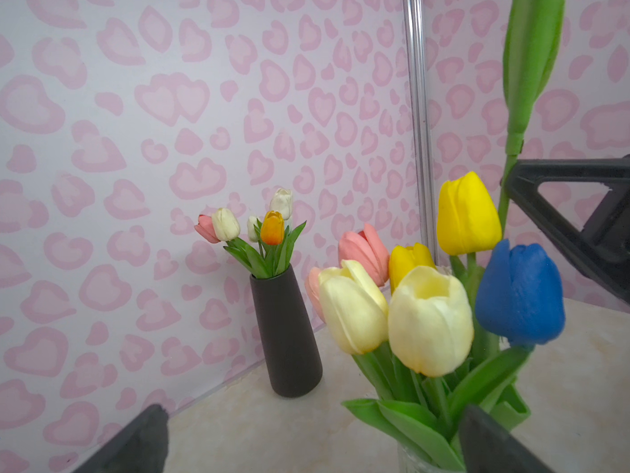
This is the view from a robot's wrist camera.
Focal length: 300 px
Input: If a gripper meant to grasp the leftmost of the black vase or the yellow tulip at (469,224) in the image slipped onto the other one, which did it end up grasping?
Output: The yellow tulip.
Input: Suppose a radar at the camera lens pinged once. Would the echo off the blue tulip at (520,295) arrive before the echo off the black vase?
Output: Yes.
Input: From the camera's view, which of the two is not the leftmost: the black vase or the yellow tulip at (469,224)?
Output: The yellow tulip.
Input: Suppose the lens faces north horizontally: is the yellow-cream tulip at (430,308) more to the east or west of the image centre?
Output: East.
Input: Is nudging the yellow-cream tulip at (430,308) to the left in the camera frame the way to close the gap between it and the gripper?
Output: Yes.
